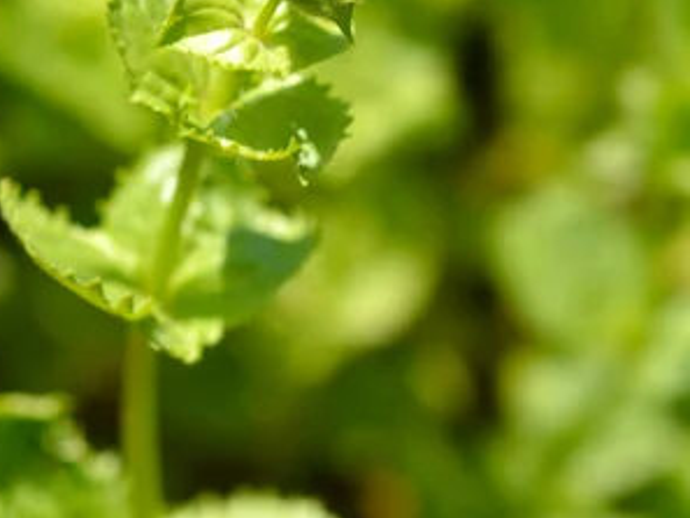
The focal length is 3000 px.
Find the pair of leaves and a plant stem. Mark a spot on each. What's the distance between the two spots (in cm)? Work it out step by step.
Pair of leaves: at (131, 242), depth ≈ 30.7 cm
Plant stem: at (149, 389), depth ≈ 31.3 cm
Gap in the image plane ≈ 1.6 cm
Depth gap = 31.3 - 30.7 = 0.6 cm
Straight-line distance = √(gap in the image plane² + depth gap²) = √(1.6² + 0.6²) = 1.7 cm
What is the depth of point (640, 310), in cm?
44.0
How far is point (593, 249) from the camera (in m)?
0.439
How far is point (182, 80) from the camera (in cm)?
29.0
